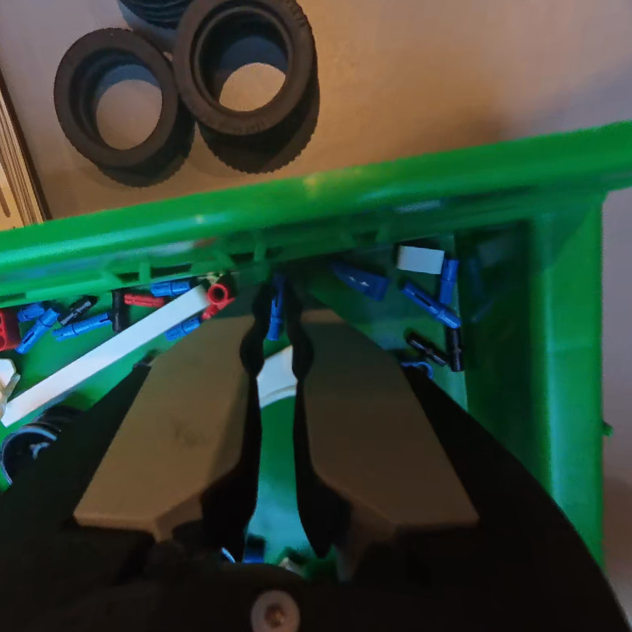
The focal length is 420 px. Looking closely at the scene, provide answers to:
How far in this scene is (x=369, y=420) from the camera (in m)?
0.08

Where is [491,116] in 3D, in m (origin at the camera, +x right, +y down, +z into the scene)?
(0.056, -0.066, 0.145)

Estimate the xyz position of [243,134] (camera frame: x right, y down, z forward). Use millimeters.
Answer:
(-23, -54, 125)

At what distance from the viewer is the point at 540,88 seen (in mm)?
144

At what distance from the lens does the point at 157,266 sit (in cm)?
8.4

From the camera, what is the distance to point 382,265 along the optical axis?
153 millimetres

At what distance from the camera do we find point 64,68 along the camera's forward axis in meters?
0.13

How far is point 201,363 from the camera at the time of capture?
0.09m

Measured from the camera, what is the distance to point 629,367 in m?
0.16

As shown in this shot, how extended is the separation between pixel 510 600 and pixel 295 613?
29mm

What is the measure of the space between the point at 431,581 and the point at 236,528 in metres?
0.03

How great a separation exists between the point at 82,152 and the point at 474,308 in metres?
0.14

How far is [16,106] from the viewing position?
144 millimetres

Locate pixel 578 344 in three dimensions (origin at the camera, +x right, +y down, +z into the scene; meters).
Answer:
(0.063, 0.007, 0.108)

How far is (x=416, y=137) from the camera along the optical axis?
14.7 cm

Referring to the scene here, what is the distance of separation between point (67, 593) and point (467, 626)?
5.1 centimetres

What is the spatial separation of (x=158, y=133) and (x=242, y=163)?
29 mm

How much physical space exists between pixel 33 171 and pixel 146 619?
0.531 ft
